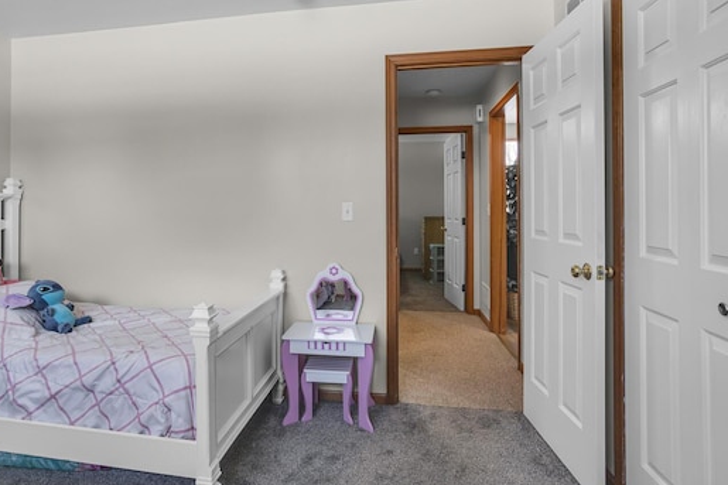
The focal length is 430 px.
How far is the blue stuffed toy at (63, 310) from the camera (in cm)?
212.9
